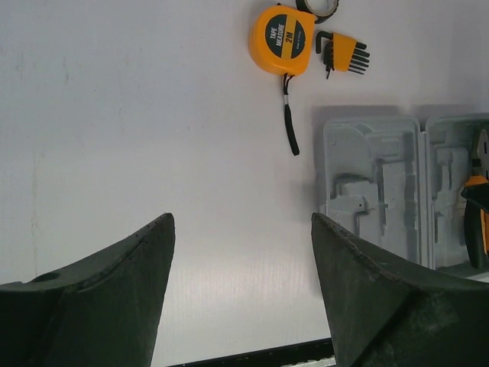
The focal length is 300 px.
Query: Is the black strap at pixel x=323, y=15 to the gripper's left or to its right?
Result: Right
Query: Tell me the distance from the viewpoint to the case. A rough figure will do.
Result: 325 mm
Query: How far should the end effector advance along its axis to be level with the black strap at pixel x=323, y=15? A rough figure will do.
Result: 234 mm
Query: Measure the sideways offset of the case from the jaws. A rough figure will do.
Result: Right: 164 mm
